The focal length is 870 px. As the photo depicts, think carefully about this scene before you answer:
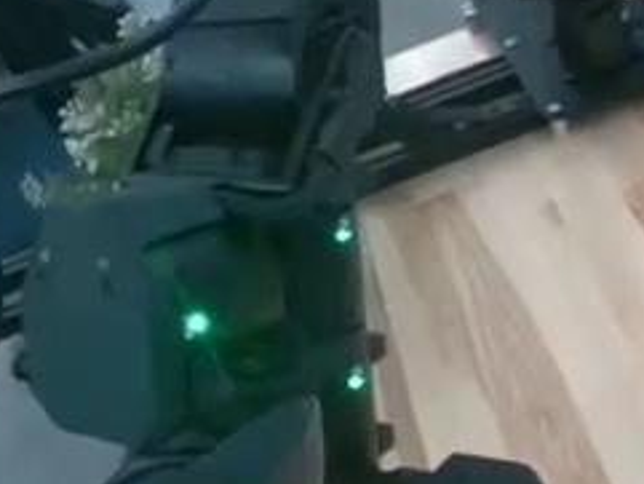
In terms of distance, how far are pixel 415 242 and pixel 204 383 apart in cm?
35.4

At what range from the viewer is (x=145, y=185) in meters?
0.287

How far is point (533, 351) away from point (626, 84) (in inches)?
9.41

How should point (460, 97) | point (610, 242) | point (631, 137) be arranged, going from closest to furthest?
point (610, 242) → point (631, 137) → point (460, 97)

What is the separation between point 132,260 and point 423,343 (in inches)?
12.75

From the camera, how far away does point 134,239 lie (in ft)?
0.853

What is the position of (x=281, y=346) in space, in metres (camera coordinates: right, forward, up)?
(-0.014, 0.316, -0.038)

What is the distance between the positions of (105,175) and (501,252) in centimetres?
26.3

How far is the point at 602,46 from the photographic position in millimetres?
632

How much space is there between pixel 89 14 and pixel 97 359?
34.8 cm

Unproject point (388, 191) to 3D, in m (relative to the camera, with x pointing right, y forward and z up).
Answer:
(0.054, 0.678, 0.039)

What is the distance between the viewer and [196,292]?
270 mm

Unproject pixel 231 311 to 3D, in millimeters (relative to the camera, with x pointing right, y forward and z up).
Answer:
(-28, 280, -22)

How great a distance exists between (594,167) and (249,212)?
38.9 cm

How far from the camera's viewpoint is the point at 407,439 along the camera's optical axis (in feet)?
1.656

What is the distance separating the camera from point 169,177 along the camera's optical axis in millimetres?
299

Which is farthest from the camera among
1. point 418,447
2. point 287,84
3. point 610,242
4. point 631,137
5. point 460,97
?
point 460,97

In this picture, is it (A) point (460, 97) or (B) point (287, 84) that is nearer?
(B) point (287, 84)

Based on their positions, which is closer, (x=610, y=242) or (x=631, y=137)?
(x=610, y=242)

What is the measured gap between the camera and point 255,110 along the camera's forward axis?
0.306 meters

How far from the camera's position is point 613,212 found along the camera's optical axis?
0.570 metres

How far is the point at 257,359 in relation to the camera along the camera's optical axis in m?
0.306
